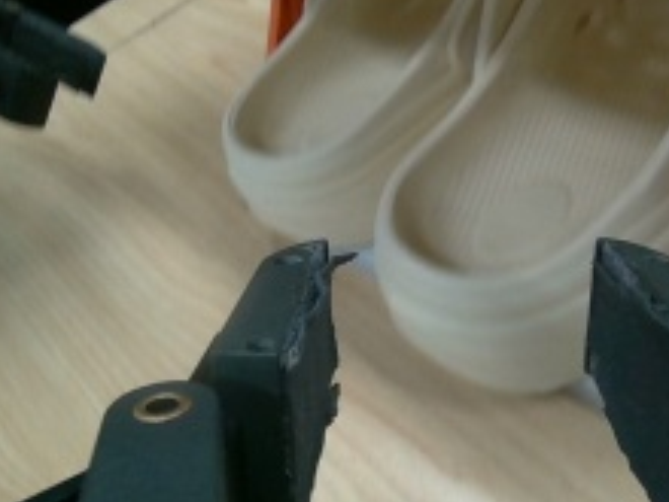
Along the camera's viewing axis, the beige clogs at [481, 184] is 22.4 centimeters out.
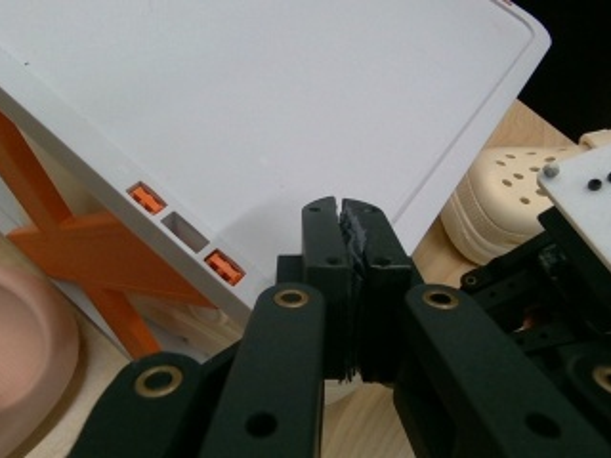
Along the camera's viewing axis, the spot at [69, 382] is 22.4 centimeters out.
